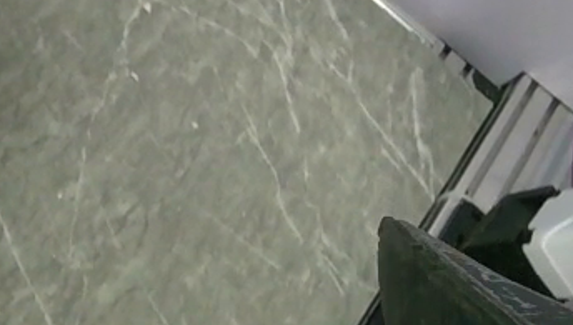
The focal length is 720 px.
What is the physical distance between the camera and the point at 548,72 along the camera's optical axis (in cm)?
79.5

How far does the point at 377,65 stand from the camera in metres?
0.732

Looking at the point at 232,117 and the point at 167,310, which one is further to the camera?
the point at 232,117

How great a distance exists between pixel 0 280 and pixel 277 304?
218mm

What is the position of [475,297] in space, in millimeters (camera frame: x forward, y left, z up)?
(103, -25, -18)

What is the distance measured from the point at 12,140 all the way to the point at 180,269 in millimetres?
167

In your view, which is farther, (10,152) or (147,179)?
(147,179)

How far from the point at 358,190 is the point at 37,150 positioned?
0.938 ft

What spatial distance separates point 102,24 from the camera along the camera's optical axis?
0.620 m

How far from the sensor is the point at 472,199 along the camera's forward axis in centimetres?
71.4

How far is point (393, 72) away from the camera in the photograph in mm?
738

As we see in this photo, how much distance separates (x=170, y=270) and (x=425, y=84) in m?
0.340

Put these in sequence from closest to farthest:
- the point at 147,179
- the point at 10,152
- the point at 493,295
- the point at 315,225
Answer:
1. the point at 493,295
2. the point at 10,152
3. the point at 147,179
4. the point at 315,225

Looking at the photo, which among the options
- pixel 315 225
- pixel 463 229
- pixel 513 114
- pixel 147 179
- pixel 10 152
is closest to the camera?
pixel 10 152

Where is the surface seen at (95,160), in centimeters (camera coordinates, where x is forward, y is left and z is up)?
(56.8, 15.5, 0.1)

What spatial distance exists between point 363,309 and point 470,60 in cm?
34.5

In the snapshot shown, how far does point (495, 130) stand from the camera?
76.2cm

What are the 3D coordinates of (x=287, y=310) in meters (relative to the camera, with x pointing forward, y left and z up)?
(0.588, 0.001, -0.119)

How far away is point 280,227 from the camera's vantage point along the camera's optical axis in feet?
2.019

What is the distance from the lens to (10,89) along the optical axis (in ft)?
1.840

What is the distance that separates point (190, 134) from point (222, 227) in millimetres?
86

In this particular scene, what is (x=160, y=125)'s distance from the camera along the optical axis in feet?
1.984

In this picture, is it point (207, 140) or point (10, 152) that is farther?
point (207, 140)
